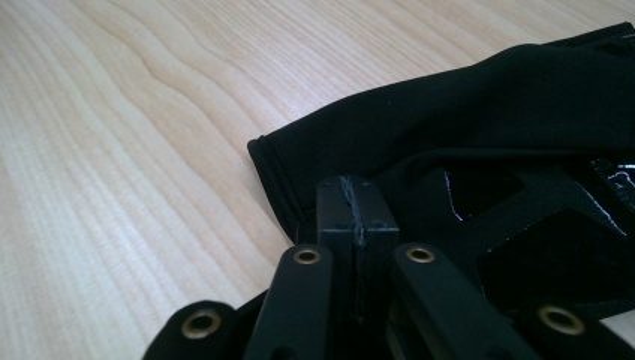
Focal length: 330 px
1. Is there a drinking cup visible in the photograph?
No, there is no drinking cup visible in the photograph.
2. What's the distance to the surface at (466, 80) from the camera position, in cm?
Roughly 11.7 cm.
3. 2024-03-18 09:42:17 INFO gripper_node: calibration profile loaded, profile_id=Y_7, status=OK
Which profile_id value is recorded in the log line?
The recorded profile_id value is Y_7.
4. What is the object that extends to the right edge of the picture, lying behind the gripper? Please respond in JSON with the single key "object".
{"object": "black fabric item"}
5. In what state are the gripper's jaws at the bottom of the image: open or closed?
Closed
